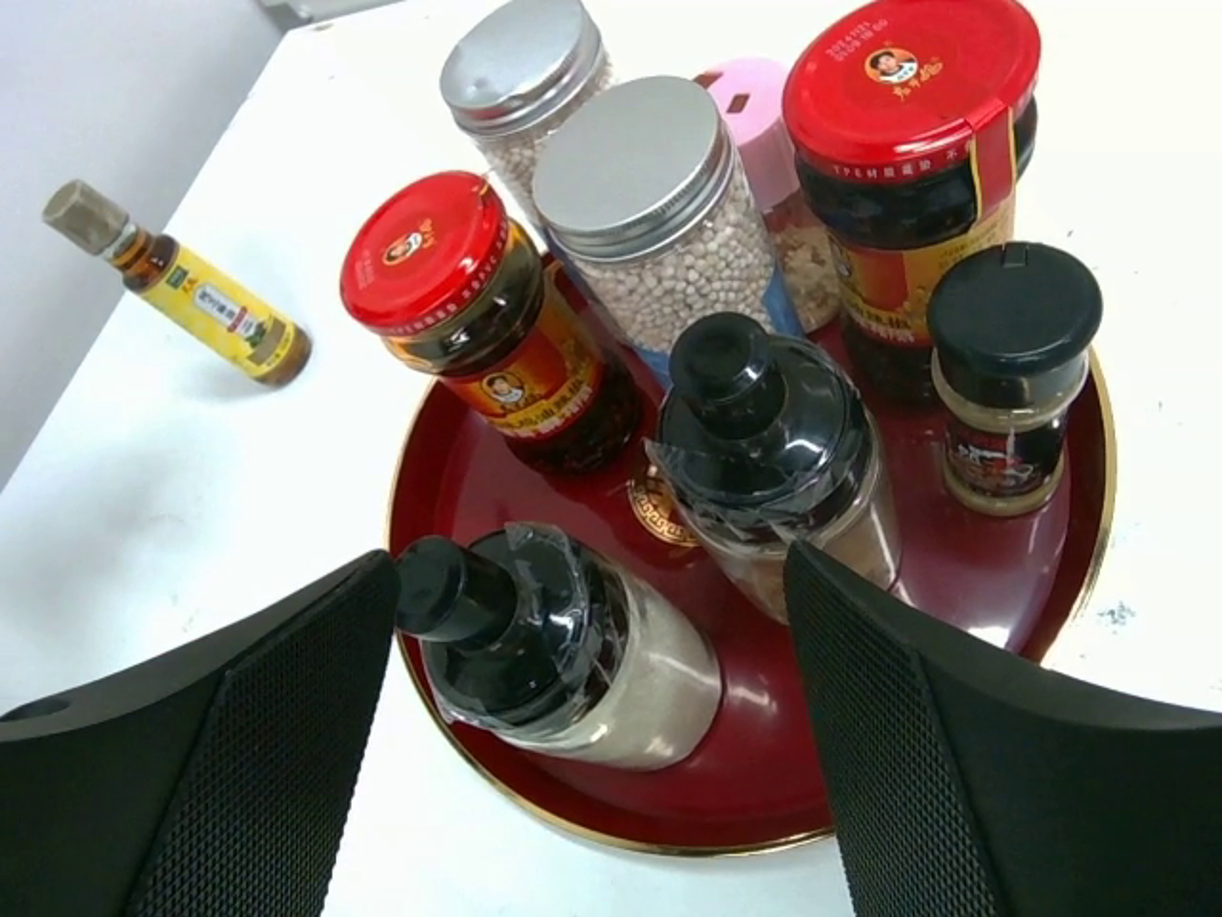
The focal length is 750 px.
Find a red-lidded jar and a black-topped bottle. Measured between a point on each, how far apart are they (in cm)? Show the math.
Red-lidded jar: pixel (909, 100), depth: about 19.5 cm
Black-topped bottle: pixel (554, 650), depth: about 19.6 cm
Gap in the image plane: about 17.1 cm
Depth gap = 19.6 - 19.5 = 0.1 cm
Distance = sqrt(gap in the image plane^2 + depth gap^2) = sqrt(17.1^2 + 0.1^2) = 17.1 cm
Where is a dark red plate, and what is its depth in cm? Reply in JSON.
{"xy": [1007, 581], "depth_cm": 26.2}
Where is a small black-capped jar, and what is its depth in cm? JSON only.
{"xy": [1016, 310], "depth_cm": 19.0}
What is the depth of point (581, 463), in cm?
33.9
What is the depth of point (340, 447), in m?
0.44
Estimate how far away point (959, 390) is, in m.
0.21
